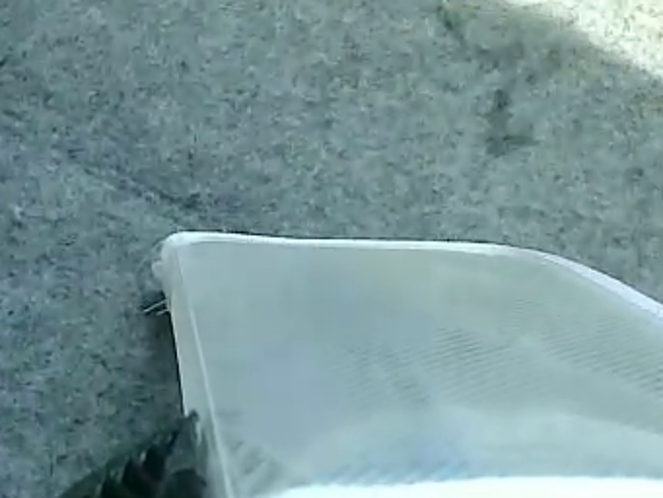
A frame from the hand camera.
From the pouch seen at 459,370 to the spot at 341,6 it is 6.3 inches.
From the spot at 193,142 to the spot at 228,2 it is 2.3 inches.
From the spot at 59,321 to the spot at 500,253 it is 5.8 inches.
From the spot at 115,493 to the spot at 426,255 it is 7.5 inches.
